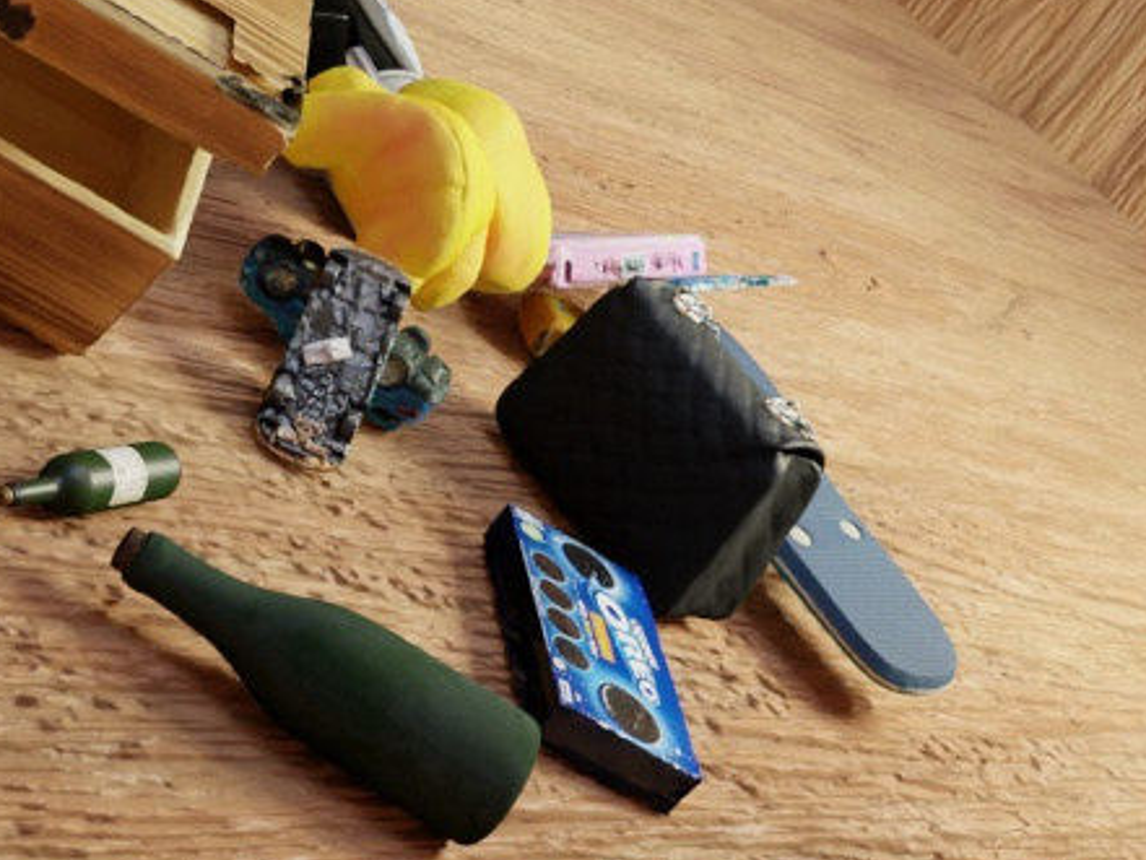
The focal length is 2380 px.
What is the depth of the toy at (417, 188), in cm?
121.5
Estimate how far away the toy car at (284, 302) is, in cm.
116.8
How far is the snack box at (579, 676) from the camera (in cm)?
107.5
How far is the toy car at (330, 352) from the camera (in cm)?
110.9
